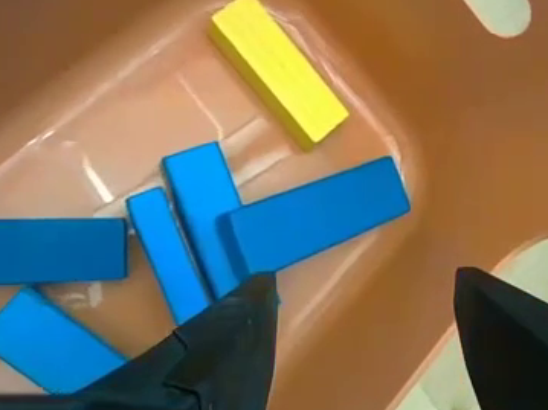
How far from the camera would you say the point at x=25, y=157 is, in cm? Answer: Roughly 20.5 cm.
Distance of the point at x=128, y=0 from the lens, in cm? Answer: Roughly 20.1 cm.
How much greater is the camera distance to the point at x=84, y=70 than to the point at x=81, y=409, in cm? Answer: Roughly 17.4 cm.
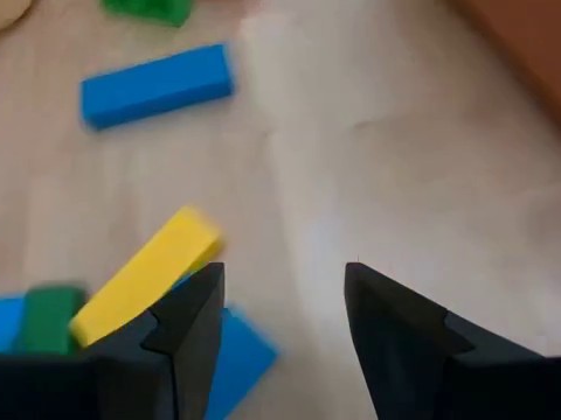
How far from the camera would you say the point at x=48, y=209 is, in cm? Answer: Roughly 20.1 cm.
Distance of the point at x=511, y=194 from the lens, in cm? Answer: Roughly 18.9 cm.
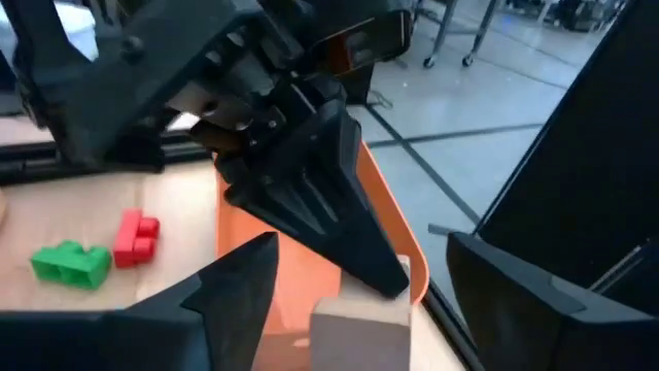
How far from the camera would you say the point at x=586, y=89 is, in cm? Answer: Roughly 109.1 cm.
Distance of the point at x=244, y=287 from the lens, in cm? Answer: Roughly 7.6 cm.
